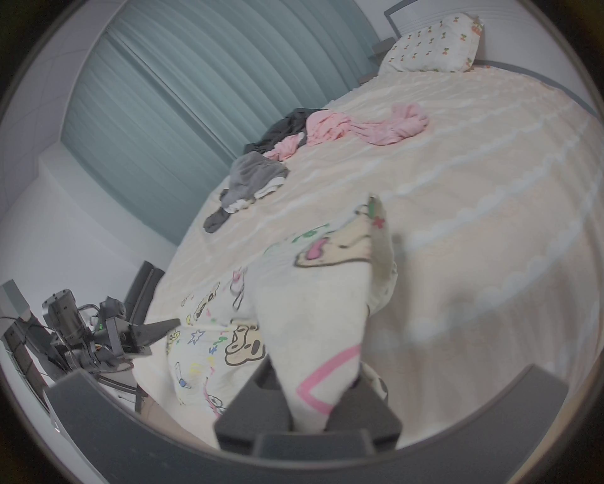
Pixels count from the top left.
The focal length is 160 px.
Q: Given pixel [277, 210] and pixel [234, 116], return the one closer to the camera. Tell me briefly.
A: Comparing pixel [277, 210] and pixel [234, 116], the smaller distance from the camera belongs to pixel [277, 210].
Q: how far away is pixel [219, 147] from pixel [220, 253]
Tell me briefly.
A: Pixel [220, 253] and pixel [219, 147] are 141.9 centimeters apart.
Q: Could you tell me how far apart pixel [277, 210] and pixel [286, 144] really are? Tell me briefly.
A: Going straight from pixel [277, 210] to pixel [286, 144] covers 33.7 centimeters.
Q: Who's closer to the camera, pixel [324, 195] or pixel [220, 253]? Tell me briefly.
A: Pixel [324, 195] and pixel [220, 253] differ in depth, and the closer of them is pixel [324, 195].
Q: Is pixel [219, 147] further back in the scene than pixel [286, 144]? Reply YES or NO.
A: YES
